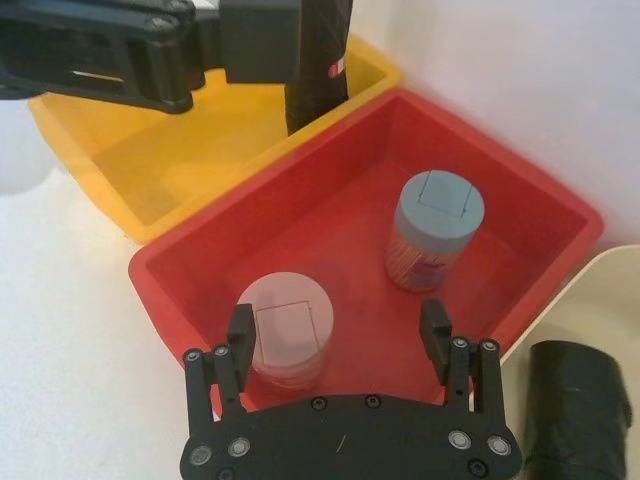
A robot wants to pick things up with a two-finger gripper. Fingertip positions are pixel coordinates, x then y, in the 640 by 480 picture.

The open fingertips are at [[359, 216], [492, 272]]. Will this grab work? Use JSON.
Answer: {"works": true}

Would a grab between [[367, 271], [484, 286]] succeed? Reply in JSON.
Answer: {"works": false, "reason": "slips"}

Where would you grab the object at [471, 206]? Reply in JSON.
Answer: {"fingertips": [[380, 207], [481, 252]]}

